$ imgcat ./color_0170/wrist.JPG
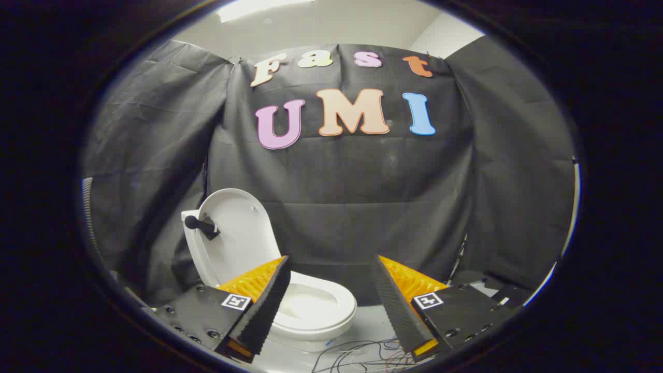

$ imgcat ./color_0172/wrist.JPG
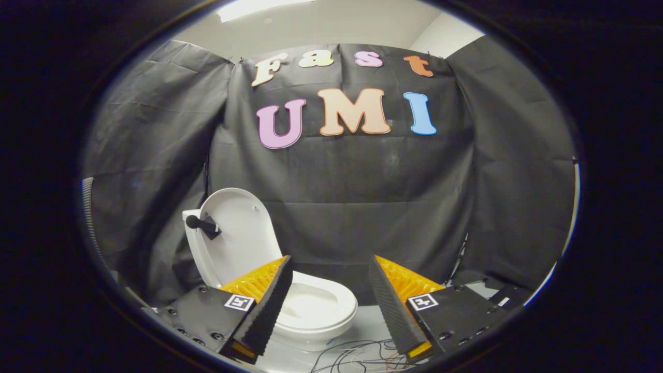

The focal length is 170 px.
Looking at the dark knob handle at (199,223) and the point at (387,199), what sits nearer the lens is the dark knob handle at (199,223).
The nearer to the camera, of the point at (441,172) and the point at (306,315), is the point at (306,315).
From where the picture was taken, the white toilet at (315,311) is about 18.5 inches away.
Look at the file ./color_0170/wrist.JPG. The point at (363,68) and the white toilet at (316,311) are 50.7 inches apart.
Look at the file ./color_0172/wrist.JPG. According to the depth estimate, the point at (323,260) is 30.5 inches from the camera.
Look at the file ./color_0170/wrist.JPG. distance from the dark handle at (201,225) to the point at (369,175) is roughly 26.3 inches
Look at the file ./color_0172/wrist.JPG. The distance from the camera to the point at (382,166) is 28.0 inches.
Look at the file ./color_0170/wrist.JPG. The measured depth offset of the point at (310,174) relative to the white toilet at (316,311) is 11.9 inches.
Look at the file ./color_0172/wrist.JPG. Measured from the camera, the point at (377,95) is 25.8 inches away.
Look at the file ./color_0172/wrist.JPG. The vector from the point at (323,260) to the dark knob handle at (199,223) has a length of 23.5 inches.
